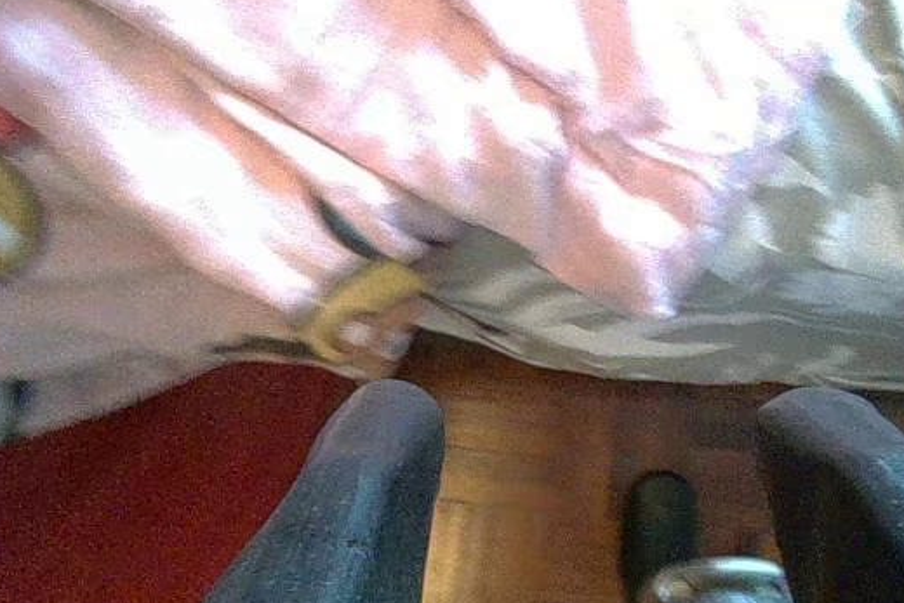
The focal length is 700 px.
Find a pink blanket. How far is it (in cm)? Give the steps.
Location: (591, 112)
Edge pixels: (46, 139), (779, 139)
Size in pixels = 779 − 46 = 733 px
Real size ≈ 25.1 cm
Distance = focal length × real size / size in pixels = 700 × 25.1 / 733 = 24.0 cm
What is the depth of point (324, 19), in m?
0.21
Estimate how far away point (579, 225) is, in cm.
25.9
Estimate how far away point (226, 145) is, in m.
0.22
